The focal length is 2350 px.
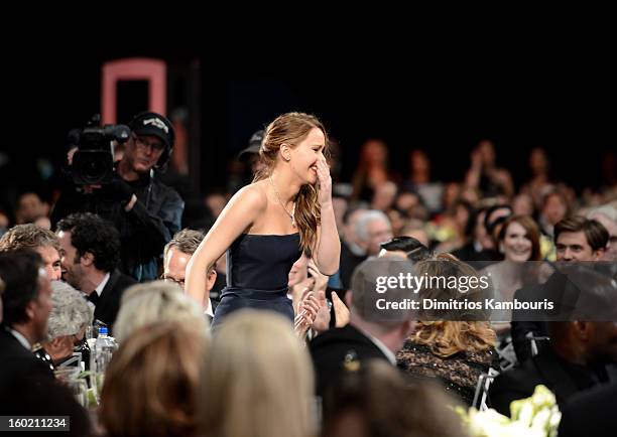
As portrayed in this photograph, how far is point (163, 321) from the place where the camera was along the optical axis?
6.09 metres

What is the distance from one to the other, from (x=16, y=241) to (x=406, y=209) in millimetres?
11286

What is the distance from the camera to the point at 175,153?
79.3 ft

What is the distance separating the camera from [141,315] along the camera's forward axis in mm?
6508

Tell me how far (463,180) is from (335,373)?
2080cm

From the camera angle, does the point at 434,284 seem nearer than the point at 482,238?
Yes

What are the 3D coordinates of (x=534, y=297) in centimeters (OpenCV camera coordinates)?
(104, 37, 1084)

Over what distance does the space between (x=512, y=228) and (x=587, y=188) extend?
11.7m

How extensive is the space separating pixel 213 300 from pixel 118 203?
1116 millimetres

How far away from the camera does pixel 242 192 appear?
8.94m

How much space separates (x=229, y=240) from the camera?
8.80 metres

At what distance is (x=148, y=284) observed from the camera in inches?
269

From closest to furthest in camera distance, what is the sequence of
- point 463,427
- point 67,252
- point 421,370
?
point 463,427 < point 421,370 < point 67,252

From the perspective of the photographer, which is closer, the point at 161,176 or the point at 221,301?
the point at 221,301

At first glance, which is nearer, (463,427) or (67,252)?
(463,427)

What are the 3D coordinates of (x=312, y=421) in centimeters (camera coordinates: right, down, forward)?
(1, 49, 563)

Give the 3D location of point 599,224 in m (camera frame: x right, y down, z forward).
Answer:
(1.60, 0.03, 12.95)

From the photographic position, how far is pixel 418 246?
11422mm

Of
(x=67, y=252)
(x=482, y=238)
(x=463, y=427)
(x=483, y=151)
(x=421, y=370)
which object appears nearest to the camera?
(x=463, y=427)

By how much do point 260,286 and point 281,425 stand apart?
400 centimetres

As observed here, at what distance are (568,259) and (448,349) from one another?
13.3 ft

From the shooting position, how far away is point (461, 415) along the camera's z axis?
20.4 feet

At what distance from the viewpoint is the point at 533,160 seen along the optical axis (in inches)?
963
